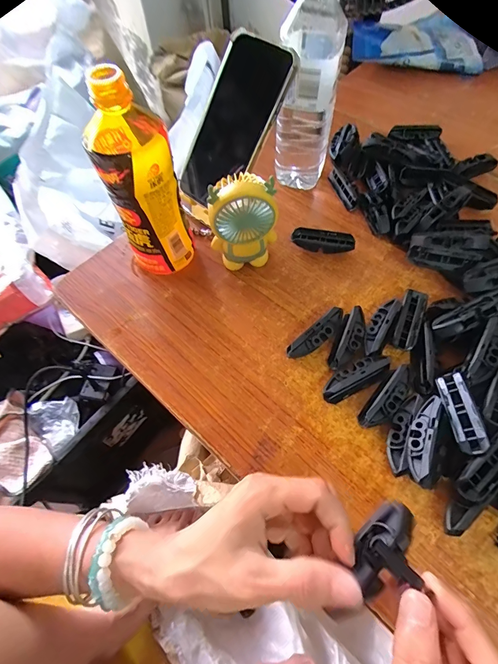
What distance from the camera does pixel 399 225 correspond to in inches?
15.76

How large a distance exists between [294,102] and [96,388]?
1.829 ft

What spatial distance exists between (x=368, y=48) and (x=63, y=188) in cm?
60.8

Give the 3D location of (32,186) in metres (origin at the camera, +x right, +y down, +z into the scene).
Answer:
(-0.383, -0.257, 0.605)

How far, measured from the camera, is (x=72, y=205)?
0.61m

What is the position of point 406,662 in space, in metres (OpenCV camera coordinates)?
(0.071, 0.149, 0.154)

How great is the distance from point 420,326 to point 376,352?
0.173ft

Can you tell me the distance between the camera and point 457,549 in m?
0.26

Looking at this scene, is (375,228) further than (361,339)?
Yes

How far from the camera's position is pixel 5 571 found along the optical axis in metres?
0.23

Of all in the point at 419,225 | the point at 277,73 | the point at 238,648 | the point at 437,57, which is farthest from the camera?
the point at 437,57

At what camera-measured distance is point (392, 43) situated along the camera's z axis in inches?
22.43

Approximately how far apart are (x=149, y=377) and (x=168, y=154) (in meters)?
0.21

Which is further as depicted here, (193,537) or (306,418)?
(306,418)

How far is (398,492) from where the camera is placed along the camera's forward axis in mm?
281

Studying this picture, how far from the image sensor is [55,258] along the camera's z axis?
1.582 ft

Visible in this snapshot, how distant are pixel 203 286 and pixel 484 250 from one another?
30.0 centimetres

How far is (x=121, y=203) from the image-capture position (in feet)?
1.07

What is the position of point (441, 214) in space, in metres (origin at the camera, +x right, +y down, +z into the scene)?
(0.218, -0.134, 0.388)

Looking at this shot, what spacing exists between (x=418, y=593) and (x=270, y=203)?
0.30 metres

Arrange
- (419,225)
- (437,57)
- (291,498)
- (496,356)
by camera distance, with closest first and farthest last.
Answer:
(291,498)
(496,356)
(419,225)
(437,57)

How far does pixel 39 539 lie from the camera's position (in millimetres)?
239

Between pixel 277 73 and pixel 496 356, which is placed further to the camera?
pixel 277 73
